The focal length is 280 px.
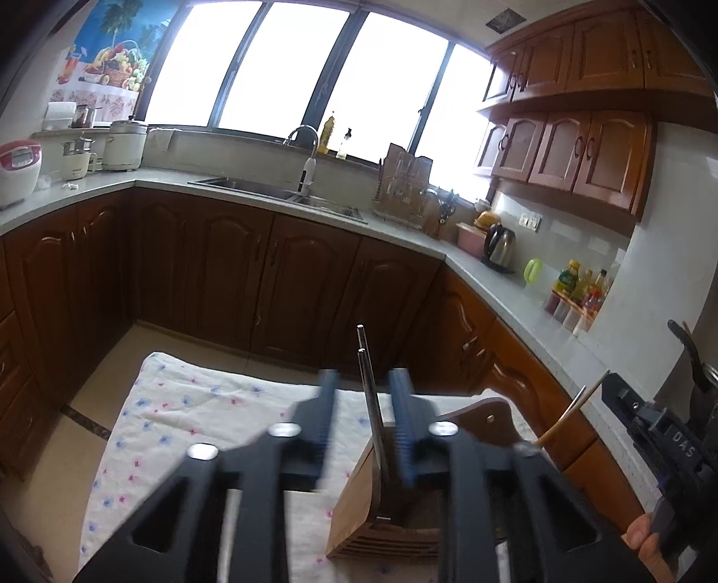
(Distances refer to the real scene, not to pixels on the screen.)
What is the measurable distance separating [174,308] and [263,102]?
131.8 cm

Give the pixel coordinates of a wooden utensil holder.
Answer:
(355, 511)

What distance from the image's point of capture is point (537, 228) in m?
1.260

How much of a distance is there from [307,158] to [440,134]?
0.878 metres

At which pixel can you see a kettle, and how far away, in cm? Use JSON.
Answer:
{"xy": [501, 242], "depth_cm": 119.9}

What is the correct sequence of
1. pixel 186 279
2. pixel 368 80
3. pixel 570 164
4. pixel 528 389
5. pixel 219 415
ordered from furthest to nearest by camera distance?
1. pixel 368 80
2. pixel 186 279
3. pixel 570 164
4. pixel 528 389
5. pixel 219 415

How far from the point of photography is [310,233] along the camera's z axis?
99.8 centimetres

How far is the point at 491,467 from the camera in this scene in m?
0.063

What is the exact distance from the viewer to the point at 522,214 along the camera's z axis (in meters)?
1.402

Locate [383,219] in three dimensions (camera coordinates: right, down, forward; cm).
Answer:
(10.3, -44.2, 135.3)

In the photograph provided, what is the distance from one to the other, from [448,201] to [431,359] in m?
0.828

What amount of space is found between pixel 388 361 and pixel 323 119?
4.738 ft

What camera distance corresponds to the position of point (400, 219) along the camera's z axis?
1382 millimetres

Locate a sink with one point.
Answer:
(278, 191)

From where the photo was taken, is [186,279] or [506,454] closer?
[506,454]

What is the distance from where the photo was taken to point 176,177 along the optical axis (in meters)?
0.957

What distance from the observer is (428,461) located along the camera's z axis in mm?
70

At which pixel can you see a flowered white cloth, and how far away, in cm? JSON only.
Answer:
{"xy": [180, 417], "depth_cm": 22.5}

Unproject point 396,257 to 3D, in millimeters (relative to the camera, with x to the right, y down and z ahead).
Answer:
(129, -196, 1081)

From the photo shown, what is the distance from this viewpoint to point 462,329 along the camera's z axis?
877 mm

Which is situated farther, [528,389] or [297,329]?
[297,329]
